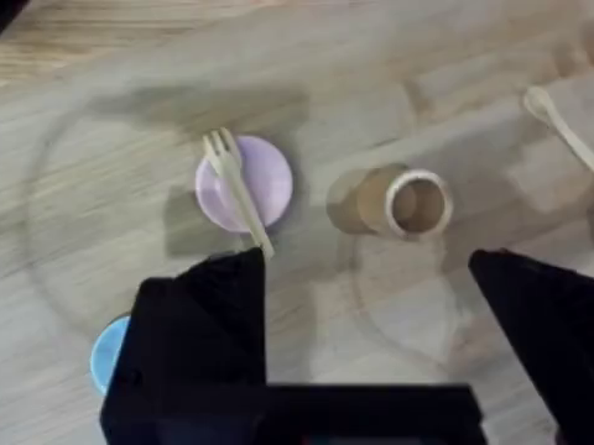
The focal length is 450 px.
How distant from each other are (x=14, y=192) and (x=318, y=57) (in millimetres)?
267

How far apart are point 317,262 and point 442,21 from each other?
237 millimetres

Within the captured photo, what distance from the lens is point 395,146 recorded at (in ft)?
1.333

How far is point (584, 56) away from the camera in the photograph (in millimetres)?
440

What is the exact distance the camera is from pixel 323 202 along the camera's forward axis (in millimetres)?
396

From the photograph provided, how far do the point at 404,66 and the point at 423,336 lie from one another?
247 mm

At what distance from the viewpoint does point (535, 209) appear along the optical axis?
44.6cm

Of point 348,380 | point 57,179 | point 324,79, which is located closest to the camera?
point 57,179

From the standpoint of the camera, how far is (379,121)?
1.314 feet

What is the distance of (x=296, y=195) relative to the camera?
0.390 m

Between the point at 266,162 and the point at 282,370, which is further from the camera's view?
the point at 282,370

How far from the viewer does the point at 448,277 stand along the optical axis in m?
0.433

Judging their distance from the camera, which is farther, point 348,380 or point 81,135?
point 348,380

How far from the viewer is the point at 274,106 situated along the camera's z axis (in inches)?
14.83

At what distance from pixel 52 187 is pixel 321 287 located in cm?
23.8

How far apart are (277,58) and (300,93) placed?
0.033 metres

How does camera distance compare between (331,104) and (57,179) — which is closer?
(57,179)

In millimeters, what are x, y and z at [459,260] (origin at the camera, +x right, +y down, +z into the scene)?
(152, 35, 434)

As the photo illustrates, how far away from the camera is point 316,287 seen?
0.403 meters

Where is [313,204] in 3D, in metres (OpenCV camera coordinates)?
(0.014, -0.016, 0.394)

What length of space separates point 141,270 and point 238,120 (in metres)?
0.147

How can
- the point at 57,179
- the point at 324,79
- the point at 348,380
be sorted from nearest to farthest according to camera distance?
the point at 57,179 < the point at 324,79 < the point at 348,380

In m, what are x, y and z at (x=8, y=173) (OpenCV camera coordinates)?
(-0.222, -0.038, 0.333)
